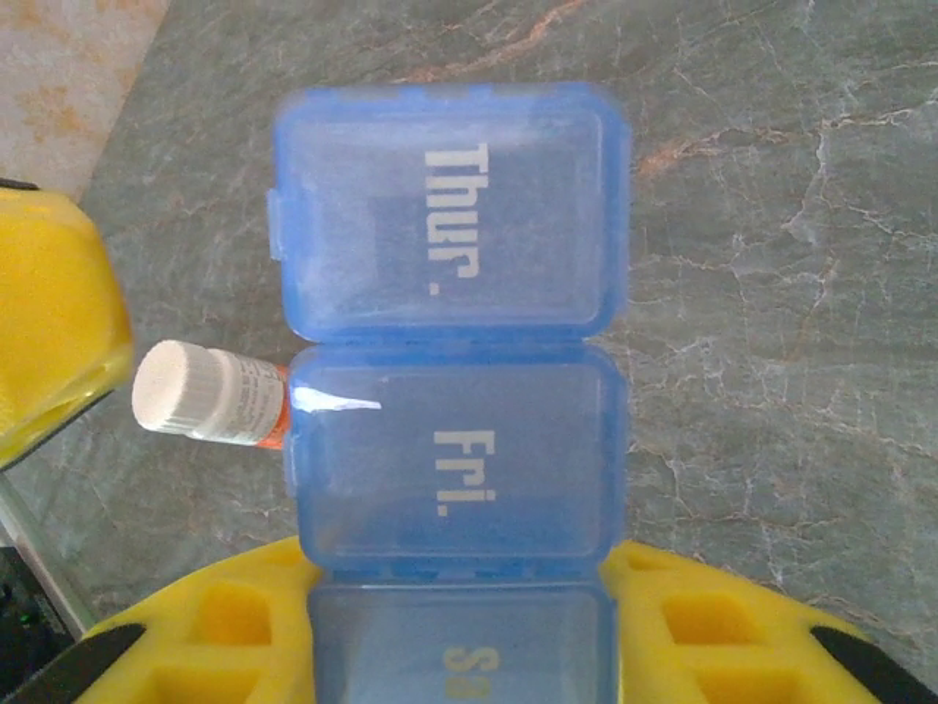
| the small white bottle seen at (x=197, y=392) → the translucent blue pill organizer seen at (x=437, y=211) length | 22.4 cm |
| the translucent blue pill organizer seen at (x=437, y=211) width | 2.8 cm |
| deeper of the small white bottle seen at (x=197, y=392) and the translucent blue pill organizer seen at (x=437, y=211) | the small white bottle |
| the translucent blue pill organizer seen at (x=437, y=211) measured length | 4.1 cm |
